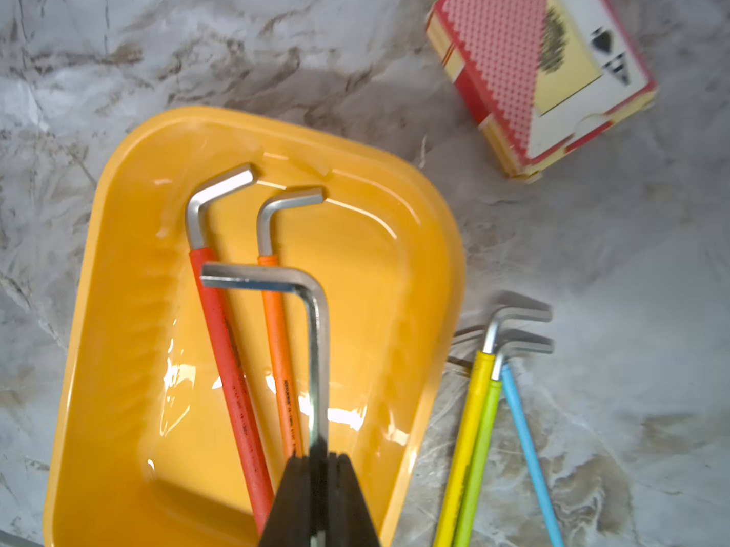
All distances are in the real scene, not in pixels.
Prompt: Please estimate how far the spot at x=490, y=372 lies from the spot at x=316, y=306. No need to be exact.
Response: A straight line from the spot at x=490, y=372 to the spot at x=316, y=306 would be 143 millimetres long.

Prompt: Does the spot at x=298, y=76 appear deeper in the image than the spot at x=316, y=306?
Response: Yes

Prompt: Give the 3D distance separating the spot at x=298, y=76 and the spot at x=414, y=140. No need to be exact.
Response: Going straight from the spot at x=298, y=76 to the spot at x=414, y=140 covers 76 millimetres.

Prompt: Give me the depth of the spot at x=658, y=327. No need to be exact.
Response: Relative to the camera, the spot at x=658, y=327 sits at a depth of 209 millimetres.

Prompt: So how far is the spot at x=658, y=327 from the spot at x=109, y=520? No need to be exact.
Response: The actual distance between the spot at x=658, y=327 and the spot at x=109, y=520 is close to 323 millimetres.

Prompt: Where along the depth axis is the spot at x=716, y=238, counting from the camera? No need to be exact.
Response: The spot at x=716, y=238 appears at a camera distance of 205 millimetres.

Prompt: For this image, determine the depth of the spot at x=109, y=520. No need to be exact.
Response: Seen from the camera, the spot at x=109, y=520 lies at a depth of 179 millimetres.

Prompt: Let me know whether the spot at x=414, y=140 is farther from the camera than 99 millimetres.
Response: Yes

